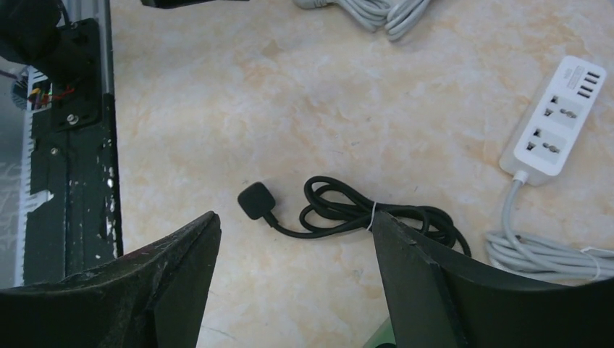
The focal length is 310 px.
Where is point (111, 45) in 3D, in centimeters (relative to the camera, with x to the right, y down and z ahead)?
(-31.7, -21.1, 49.9)

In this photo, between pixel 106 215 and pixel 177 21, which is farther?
pixel 177 21

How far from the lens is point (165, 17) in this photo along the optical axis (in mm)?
501

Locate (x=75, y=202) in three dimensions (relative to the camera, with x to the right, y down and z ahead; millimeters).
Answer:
(-303, 35, 405)

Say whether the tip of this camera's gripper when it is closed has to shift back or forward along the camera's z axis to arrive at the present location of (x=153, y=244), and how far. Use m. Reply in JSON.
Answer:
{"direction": "back", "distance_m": 0.046}

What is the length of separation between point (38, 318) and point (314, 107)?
1.272 feet

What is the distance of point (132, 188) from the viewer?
40.7cm

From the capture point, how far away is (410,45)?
0.431 metres

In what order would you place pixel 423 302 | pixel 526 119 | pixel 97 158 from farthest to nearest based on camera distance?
pixel 97 158 > pixel 526 119 > pixel 423 302

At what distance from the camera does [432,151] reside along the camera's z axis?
1.237 ft

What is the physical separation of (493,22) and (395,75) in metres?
0.160

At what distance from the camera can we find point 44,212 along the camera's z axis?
402mm

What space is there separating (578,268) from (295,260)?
10.88 inches

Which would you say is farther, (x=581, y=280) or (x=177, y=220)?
(x=177, y=220)

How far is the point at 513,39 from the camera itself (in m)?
0.416

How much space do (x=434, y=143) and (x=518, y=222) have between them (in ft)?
0.411

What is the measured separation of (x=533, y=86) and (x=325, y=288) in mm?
359

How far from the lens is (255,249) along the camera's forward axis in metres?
0.363

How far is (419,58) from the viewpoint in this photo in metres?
0.422

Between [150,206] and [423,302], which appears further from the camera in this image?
[150,206]

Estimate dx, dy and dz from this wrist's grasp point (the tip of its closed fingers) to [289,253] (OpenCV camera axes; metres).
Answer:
(-0.016, 0.067, 0.208)

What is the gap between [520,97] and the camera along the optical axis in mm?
388

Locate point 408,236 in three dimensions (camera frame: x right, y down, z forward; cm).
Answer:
(3.5, 2.1, 10.9)

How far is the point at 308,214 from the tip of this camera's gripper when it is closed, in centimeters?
22.1

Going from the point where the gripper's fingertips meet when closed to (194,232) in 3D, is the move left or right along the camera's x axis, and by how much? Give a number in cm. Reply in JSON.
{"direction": "left", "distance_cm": 3.7}

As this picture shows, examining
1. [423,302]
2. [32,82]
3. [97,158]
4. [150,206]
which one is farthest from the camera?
[32,82]

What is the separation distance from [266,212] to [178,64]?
0.918ft
